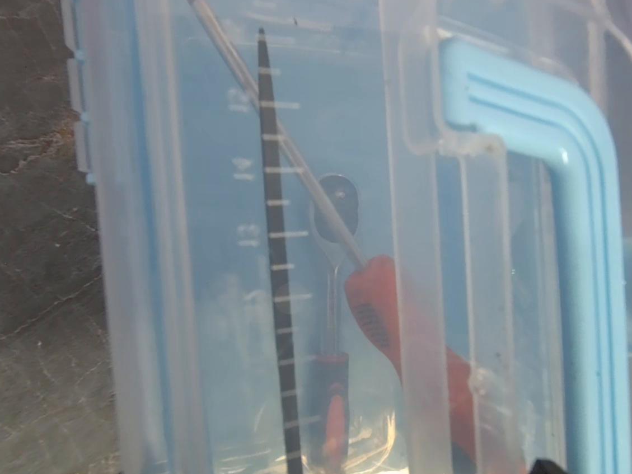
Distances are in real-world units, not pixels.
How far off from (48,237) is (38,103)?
0.052 meters

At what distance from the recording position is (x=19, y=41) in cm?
16.7

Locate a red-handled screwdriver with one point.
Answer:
(401, 337)

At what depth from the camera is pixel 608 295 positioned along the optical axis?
0.297ft

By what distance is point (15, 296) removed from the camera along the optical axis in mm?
159

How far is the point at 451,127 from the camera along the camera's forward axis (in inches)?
3.67

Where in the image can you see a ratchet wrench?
(337, 201)

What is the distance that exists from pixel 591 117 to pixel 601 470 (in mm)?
86

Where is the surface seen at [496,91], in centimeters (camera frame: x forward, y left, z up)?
(8.5, -4.0, 3.0)

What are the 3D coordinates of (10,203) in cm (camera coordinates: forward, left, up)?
(16.2, 12.6, 1.2)

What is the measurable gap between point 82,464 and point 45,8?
0.183 meters

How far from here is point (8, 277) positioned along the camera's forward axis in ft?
0.523

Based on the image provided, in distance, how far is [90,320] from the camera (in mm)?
167

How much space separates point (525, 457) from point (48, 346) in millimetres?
190

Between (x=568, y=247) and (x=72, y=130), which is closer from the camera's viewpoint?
(x=568, y=247)

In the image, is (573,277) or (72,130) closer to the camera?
(573,277)

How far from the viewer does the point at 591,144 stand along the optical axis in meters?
0.090

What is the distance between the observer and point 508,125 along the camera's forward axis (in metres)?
0.086
